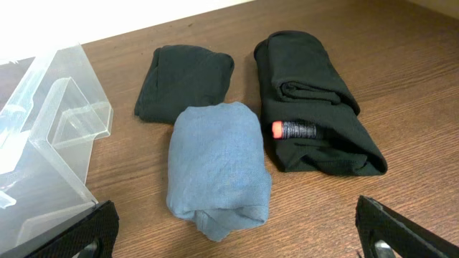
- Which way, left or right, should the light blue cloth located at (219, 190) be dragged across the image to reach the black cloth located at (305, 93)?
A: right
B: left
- A
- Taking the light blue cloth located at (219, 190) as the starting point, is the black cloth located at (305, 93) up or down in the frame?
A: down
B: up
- B
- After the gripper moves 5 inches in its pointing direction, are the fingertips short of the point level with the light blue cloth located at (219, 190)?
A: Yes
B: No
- B
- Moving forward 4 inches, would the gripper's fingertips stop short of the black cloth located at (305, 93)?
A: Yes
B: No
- A
